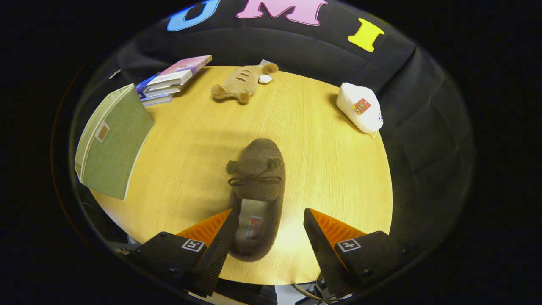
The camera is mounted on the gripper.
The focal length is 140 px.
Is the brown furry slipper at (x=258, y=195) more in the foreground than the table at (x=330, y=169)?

yep

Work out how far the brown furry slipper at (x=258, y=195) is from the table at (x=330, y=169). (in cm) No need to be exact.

18 cm or so.

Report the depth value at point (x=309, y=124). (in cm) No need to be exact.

Estimated at 35 cm.

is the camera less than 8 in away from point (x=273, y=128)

nope

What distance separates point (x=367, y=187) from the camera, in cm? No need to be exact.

Depth: 29 cm.

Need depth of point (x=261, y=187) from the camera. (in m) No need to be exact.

Approximately 0.20 m.

